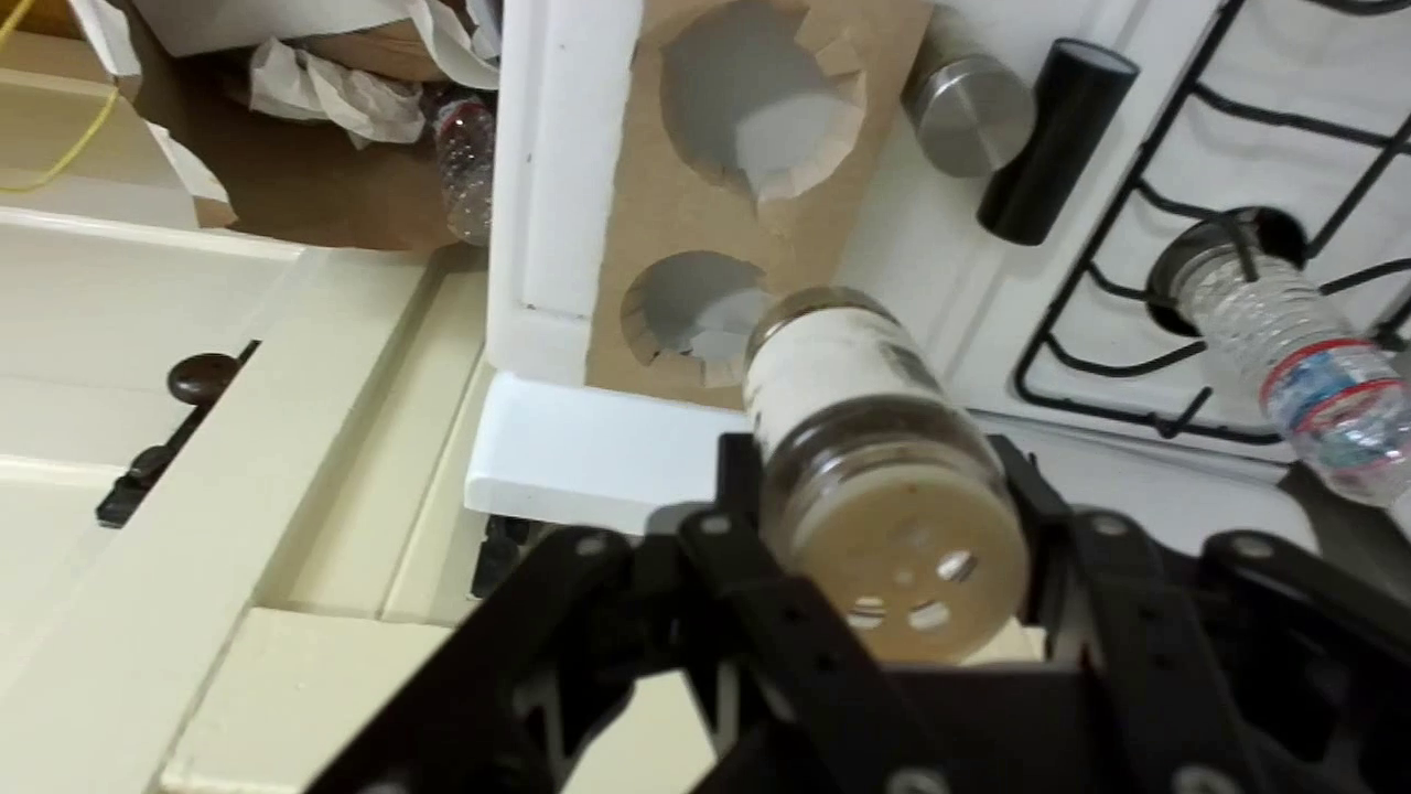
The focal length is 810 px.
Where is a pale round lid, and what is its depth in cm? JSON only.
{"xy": [908, 549], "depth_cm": 13.3}
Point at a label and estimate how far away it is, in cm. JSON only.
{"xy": [840, 356], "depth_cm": 16.7}
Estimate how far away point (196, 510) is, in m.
0.489
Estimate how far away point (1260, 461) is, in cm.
61.8
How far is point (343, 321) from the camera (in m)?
0.658
